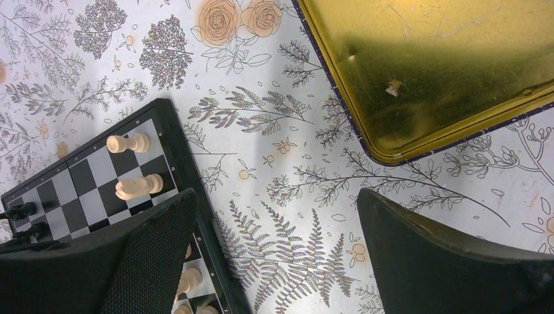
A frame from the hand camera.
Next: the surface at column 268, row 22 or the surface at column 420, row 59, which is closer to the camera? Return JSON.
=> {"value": "surface at column 420, row 59"}
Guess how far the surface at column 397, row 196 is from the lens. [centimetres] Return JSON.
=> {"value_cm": 19.3}
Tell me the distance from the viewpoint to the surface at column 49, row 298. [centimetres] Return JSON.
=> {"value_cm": 5.6}
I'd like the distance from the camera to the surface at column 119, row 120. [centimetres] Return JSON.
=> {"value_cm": 28.1}
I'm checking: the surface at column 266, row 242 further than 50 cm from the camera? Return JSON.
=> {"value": false}
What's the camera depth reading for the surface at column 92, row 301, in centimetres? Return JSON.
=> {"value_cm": 6.7}
